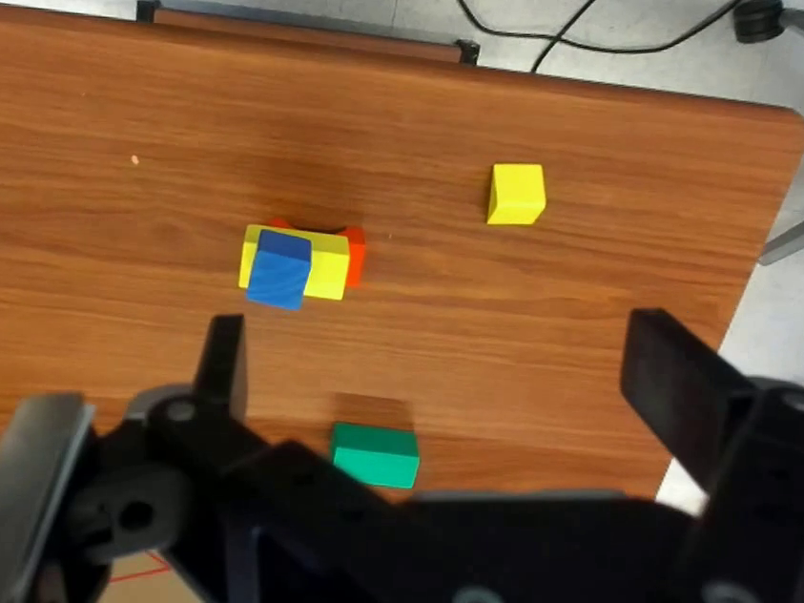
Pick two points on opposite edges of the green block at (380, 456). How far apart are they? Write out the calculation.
Real size ≈ 6.3 cm
Edges: (331, 450), (419, 461)
Apparent size = √((419 - 331)² + (461 - 450)²) = 89 px
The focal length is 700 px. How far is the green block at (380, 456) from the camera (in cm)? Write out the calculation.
Depth = focal length × real size / apparent size = 700 × 6.3 / 89 = 49.6 cm
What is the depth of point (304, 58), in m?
0.41
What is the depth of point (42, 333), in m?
0.49
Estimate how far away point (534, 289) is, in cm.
46.9
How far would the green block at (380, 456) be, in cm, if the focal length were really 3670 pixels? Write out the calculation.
Depth = focal length × real size / apparent size = 3670 × 6.3 / 89 = 259.8 cm
